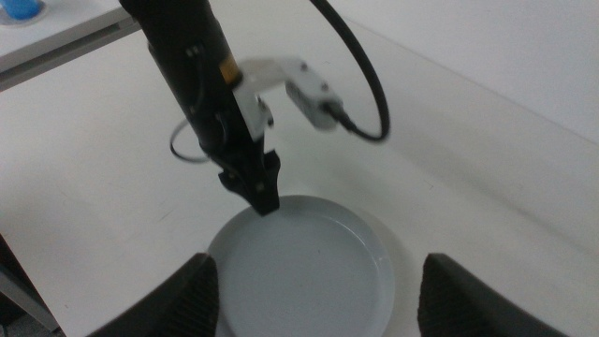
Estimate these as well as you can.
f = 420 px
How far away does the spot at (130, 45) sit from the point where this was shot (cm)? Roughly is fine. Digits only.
71
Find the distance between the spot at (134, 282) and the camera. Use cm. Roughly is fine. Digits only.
44
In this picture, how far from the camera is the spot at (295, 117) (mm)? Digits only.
581
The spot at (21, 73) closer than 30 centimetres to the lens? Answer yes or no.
no
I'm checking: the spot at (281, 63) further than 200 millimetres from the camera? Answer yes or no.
yes
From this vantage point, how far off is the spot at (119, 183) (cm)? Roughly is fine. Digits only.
52
